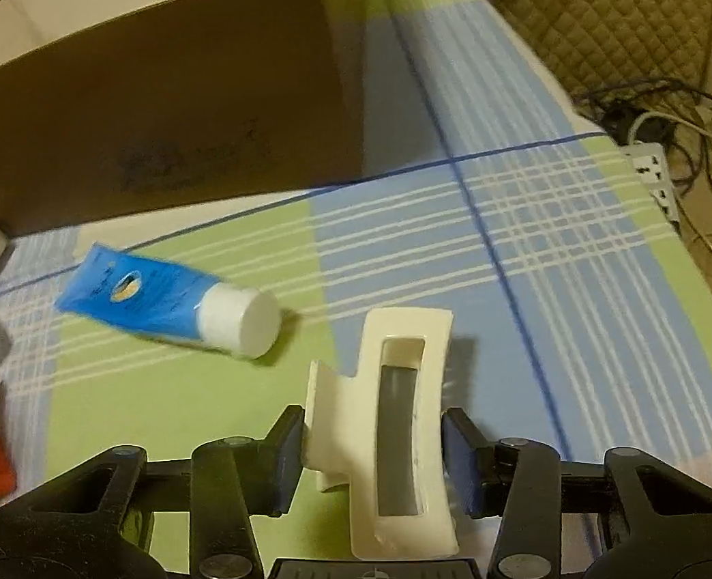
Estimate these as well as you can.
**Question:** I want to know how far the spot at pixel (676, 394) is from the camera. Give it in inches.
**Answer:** 7

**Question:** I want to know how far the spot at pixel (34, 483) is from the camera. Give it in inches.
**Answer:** 8

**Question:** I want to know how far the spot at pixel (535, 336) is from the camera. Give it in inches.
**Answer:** 8

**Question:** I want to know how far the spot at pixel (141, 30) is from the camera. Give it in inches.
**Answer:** 7

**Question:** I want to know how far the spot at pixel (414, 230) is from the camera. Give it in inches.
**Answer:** 10

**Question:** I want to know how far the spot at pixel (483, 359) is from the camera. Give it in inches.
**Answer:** 8

